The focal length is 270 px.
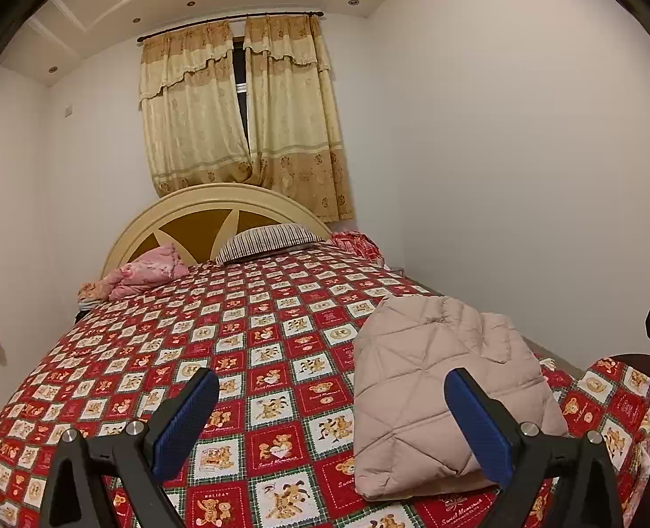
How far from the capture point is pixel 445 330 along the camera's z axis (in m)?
0.351

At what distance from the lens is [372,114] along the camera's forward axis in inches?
76.27

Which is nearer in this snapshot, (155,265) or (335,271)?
(335,271)

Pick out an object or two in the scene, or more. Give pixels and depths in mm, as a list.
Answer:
- red bear-print bedspread (239, 331): 711 mm
- headboard (212, 203): 1720 mm

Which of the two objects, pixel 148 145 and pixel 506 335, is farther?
pixel 148 145

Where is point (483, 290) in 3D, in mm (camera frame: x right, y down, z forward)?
(960, 141, 1449)

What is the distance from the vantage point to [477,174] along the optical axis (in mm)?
1299

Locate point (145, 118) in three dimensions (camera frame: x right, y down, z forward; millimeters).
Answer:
(-1290, -1094, 1447)

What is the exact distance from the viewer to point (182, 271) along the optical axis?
1.467 meters

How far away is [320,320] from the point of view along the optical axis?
716 mm

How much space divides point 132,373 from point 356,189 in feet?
6.142

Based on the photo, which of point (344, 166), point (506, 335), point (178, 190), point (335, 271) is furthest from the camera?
point (344, 166)

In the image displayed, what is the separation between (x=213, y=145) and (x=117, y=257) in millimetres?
1066

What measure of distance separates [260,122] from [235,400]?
1.793 m

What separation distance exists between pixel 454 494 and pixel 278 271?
1134 mm

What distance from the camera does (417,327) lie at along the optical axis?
375 millimetres

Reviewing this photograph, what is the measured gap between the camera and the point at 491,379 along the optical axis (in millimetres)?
249

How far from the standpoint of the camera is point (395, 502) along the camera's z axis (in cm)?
21.4
